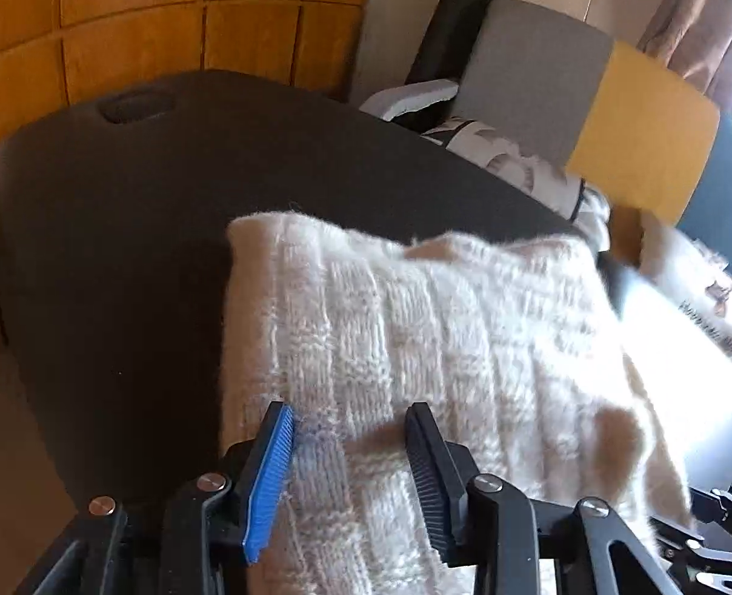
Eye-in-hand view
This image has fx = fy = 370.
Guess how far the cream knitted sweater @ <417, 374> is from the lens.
118 mm
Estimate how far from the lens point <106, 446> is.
147 mm
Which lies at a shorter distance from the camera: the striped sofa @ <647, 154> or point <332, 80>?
the striped sofa @ <647, 154>
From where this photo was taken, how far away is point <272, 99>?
540 mm
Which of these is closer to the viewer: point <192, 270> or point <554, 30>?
point <192, 270>
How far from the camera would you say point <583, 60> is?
749 mm
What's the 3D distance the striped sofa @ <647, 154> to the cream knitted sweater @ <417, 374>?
1076 mm
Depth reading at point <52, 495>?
118 mm
